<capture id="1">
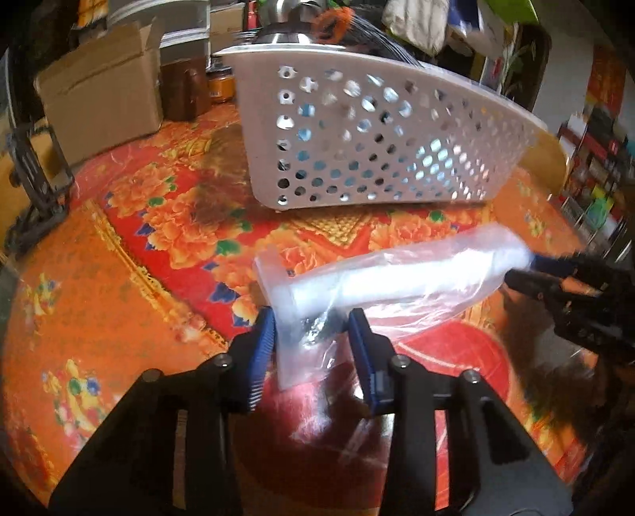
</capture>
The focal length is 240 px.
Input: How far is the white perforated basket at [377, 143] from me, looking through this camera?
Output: It's roughly 137 mm from the lens.
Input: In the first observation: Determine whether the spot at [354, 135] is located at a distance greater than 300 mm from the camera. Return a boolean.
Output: false
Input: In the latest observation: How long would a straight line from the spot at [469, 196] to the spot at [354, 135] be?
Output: Around 154 mm.
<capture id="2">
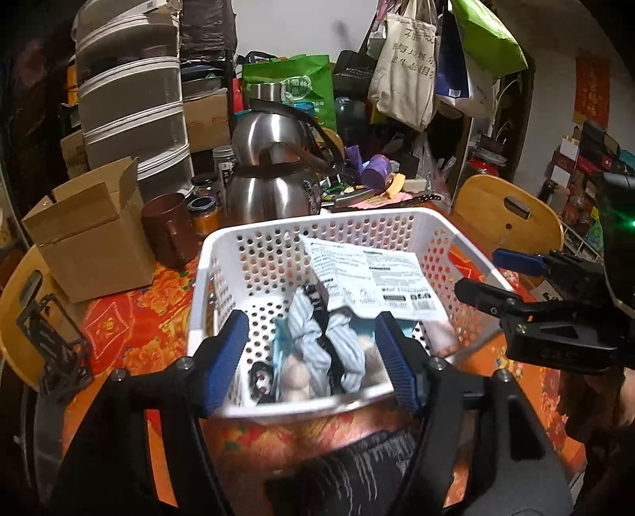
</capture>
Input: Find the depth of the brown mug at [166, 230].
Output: It's roughly 340 mm from the lens.
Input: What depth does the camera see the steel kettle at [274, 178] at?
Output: Looks like 338 mm.
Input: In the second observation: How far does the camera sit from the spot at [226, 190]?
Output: It's about 376 mm away.
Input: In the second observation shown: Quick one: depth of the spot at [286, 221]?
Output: Maybe 280 mm.
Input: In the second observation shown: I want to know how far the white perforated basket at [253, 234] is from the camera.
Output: Estimated at 276 mm.
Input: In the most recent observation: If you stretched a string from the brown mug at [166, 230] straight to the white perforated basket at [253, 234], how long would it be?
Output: I'd say 175 mm.
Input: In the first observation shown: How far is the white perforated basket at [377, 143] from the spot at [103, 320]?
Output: Close to 215 mm.
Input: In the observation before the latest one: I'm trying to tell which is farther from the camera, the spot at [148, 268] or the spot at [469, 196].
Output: The spot at [469, 196] is further away.
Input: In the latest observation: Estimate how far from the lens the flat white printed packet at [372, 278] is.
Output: It's roughly 231 mm from the lens.
